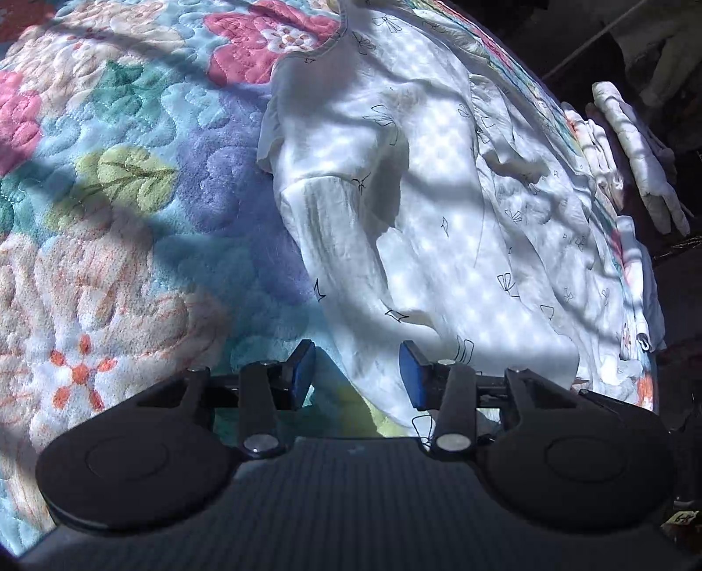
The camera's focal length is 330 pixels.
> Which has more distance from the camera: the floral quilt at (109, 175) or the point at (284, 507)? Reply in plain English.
The floral quilt at (109, 175) is more distant.
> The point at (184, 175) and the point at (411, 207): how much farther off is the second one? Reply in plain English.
7.3 cm.
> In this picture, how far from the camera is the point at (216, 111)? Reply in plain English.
It's roughly 17.6 cm from the lens.
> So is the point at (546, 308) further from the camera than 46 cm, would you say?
No
